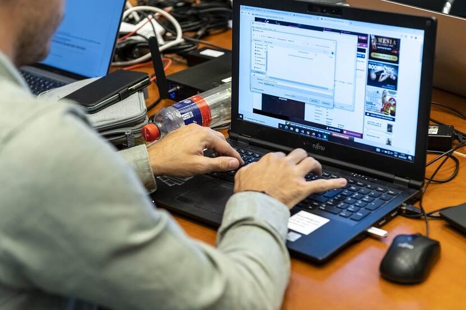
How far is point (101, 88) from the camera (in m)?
1.481
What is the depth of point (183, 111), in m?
1.492
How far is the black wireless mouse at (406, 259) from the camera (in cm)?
92.4
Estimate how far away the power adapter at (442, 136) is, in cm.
133.1
